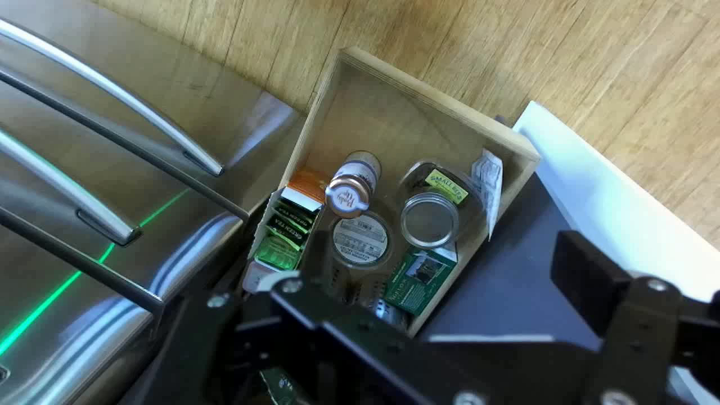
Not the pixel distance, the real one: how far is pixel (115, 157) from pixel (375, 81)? About 43.2 cm
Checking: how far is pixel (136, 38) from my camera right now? About 112.1 cm
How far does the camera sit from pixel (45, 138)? About 62.3 cm
